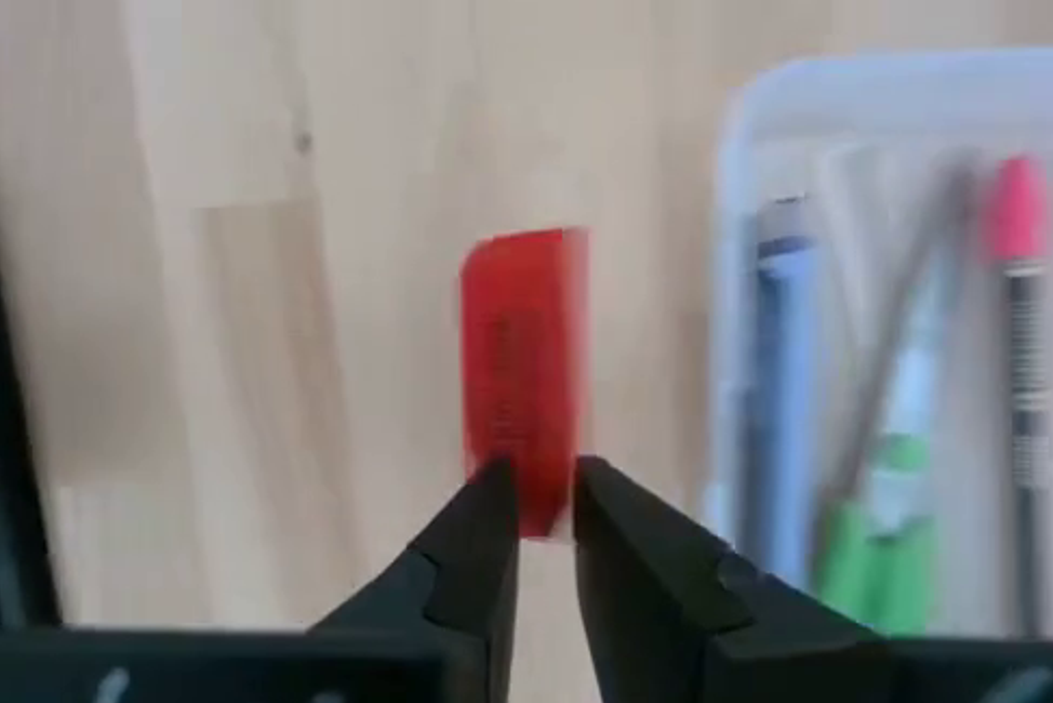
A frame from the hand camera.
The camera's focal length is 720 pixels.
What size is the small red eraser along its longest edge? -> about 46 mm
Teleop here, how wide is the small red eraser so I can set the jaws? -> about 18 mm
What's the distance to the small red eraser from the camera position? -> about 108 mm
